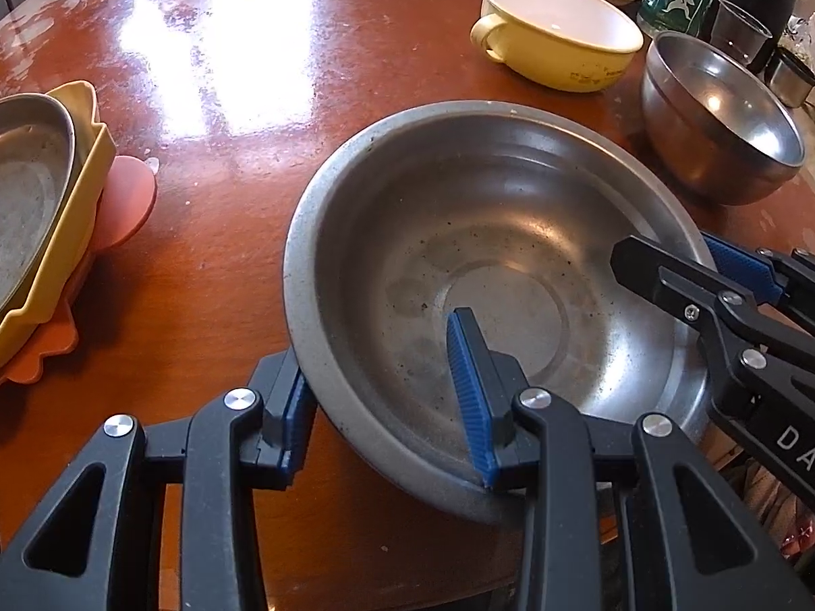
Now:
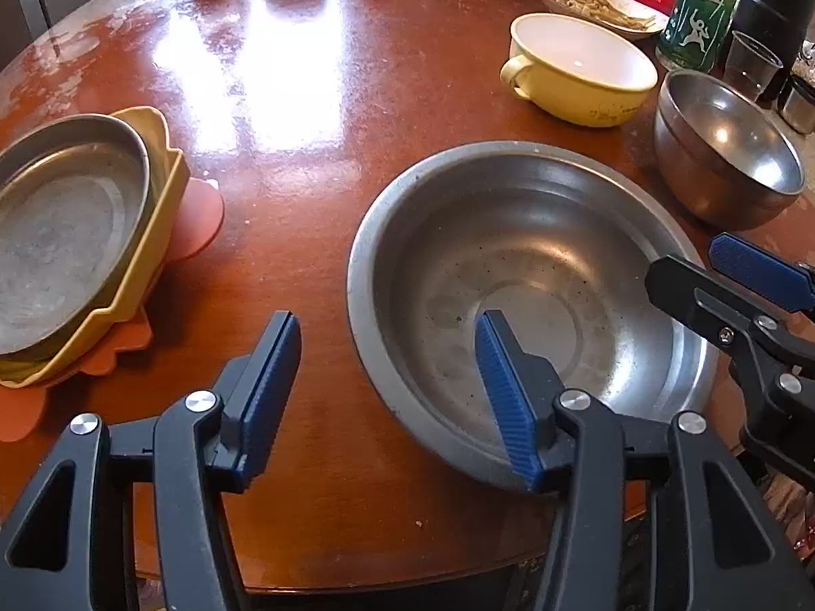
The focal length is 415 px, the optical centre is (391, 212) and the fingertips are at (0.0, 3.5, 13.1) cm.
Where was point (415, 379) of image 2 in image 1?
[371, 380]
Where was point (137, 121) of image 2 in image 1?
[71, 98]
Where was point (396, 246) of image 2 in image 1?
[347, 220]
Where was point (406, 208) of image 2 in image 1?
[359, 175]
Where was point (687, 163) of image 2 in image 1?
[680, 129]
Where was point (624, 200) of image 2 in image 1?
[612, 168]
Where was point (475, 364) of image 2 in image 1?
[445, 360]
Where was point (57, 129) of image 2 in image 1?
out of view
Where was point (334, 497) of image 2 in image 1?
[289, 517]
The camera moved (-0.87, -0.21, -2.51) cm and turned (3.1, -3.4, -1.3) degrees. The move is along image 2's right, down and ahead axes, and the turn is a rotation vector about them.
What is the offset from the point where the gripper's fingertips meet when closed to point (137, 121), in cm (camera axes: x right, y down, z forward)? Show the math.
In image 1: (71, 98)
Lens distortion: too large to triangulate
Depth by eye ≈ 18.1 cm
Right of the camera ≈ -13.1 cm
Down from the camera ≈ -4.7 cm
From the fingertips = (right, down, depth) − fingertips = (-13.1, -4.7, 18.1) − (0.0, 3.5, 13.1) = (-13.1, -8.2, 5.0) cm
Between the fingers? no
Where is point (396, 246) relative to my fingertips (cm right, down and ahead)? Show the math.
In image 1: (347, 220)
Lens distortion: small
With the camera's turn undone = (347, 220) rotated by (-3.1, 3.4, 1.3) degrees = (371, 242)
Shift in x = 371 − 396 = -25 px
Pixels from centre = 371 − 391 = -20 px
Depth = (focal length × move right − pixels from centre × move ahead) / shift = (415 × (-0.87) − (-20) × (-2.51)) / (-25) = (-361.05 − 50.2) / (-25) = -411.25 / (-25) = 16.4 cm
Right of the camera = (x − centre x) × depth / focal length = (396 − 391) × 16.4 / 415 = 0.2 cm
Down from the camera = (y − centre y) × depth / focal length = (246 − 212) × 16.4 / 415 = 1.3 cm
From the fingertips = (right, down, depth) − fingertips = (0.2, 1.3, 16.4) − (0.0, 3.5, 13.1) = (0.2, -2.2, 3.3) cm
Between the fingers? no
